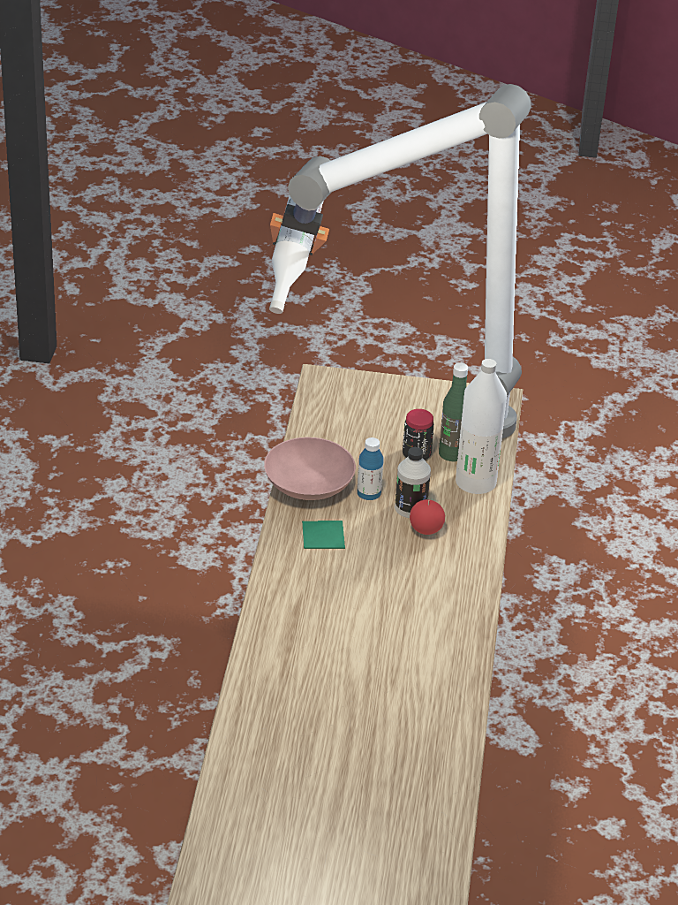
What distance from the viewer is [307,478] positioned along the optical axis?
4418 mm

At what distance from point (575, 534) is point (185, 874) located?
1960 millimetres

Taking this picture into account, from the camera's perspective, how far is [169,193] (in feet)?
21.139

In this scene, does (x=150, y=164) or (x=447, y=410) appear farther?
(x=150, y=164)

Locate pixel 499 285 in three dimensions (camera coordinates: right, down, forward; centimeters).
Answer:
(33.4, -34.9, 433.8)

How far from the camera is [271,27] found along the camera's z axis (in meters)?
7.337

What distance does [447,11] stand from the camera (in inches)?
278.76

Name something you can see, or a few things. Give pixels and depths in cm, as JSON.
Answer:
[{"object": "bottle", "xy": [370, 470], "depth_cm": 432.7}]

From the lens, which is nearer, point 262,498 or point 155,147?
point 262,498

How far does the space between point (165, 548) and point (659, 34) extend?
2.618 metres

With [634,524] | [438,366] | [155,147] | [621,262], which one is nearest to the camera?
[634,524]

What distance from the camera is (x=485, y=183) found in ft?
21.564

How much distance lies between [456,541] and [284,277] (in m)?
0.709

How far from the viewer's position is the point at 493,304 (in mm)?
4372

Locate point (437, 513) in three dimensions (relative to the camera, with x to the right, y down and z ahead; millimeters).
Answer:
(202, 126, 4260)

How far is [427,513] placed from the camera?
4.255m

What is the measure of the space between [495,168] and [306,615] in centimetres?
97.2

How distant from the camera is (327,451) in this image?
445.4 centimetres
